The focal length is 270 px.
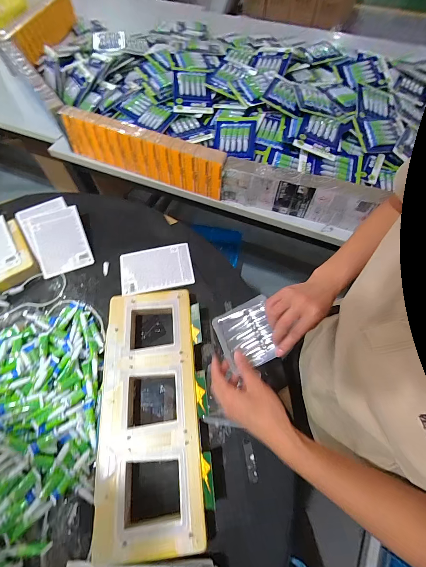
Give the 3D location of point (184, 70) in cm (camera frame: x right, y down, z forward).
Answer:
(-8.6, -64.6, 81.7)

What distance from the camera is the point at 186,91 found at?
806 millimetres

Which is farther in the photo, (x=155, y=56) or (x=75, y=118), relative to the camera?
(x=155, y=56)

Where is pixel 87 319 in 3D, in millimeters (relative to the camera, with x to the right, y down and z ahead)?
(-274, 79, 589)

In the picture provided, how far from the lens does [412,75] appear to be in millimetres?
983

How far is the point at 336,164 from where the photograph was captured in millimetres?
706

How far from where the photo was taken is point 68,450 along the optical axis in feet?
1.520

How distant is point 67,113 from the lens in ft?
2.569

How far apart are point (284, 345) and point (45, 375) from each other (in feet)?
1.468

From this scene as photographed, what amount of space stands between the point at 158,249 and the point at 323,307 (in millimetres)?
428

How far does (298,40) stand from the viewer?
110.8 cm

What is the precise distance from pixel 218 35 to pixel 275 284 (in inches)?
47.54

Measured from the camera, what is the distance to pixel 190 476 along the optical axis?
0.435 metres

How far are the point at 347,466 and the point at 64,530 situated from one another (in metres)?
0.448

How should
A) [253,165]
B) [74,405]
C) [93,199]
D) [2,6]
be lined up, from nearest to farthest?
[74,405], [253,165], [93,199], [2,6]

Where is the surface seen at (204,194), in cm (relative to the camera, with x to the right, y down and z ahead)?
(-2.5, -25.2, 76.3)

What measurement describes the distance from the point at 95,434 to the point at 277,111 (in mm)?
895

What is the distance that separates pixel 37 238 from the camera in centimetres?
66.8

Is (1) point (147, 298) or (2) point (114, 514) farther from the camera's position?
(1) point (147, 298)

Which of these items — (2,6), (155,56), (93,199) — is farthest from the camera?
(2,6)

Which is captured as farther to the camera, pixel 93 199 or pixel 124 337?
pixel 93 199

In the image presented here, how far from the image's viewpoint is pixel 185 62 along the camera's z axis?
842 mm

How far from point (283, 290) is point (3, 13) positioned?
1833 millimetres
